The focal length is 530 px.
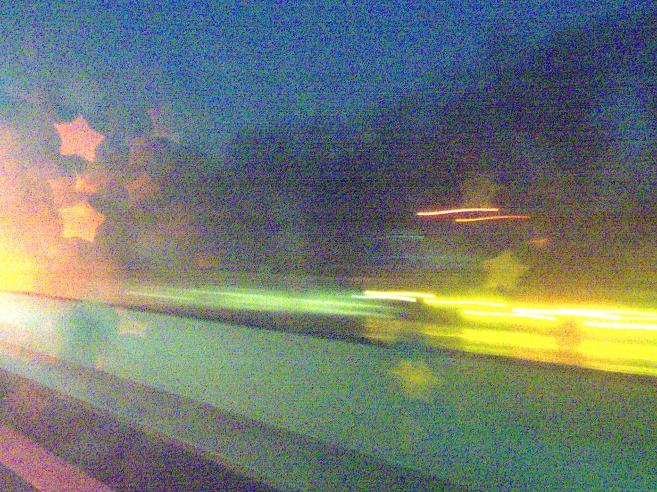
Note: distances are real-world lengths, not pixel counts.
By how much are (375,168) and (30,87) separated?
149 ft

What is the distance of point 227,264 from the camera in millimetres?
52712

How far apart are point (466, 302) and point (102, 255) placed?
66727mm

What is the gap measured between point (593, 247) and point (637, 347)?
2538 mm

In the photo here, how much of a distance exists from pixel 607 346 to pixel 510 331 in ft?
8.08

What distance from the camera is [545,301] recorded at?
14.2 meters

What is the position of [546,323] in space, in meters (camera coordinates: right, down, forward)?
(5.78, 2.02, 14.19)

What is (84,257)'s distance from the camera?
75.4 metres

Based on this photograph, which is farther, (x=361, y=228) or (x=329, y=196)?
(x=329, y=196)

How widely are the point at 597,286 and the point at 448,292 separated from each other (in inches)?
167

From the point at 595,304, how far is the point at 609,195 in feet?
8.76

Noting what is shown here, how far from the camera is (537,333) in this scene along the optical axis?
561 inches

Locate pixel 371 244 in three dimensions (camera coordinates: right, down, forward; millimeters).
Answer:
(3609, -177, 44992)

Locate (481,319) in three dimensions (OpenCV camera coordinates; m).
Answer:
(4.40, 2.06, 15.39)

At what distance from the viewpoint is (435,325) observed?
1615 cm

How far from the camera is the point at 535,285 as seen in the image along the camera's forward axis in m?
14.5

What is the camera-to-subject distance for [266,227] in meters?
54.9

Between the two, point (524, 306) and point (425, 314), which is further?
point (425, 314)

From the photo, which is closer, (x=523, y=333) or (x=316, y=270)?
(x=523, y=333)

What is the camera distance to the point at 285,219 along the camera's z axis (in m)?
55.0

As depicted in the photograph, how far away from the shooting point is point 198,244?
6041 cm

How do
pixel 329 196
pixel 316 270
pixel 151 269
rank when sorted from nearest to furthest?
pixel 316 270, pixel 329 196, pixel 151 269

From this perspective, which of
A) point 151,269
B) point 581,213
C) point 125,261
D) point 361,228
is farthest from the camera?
point 125,261
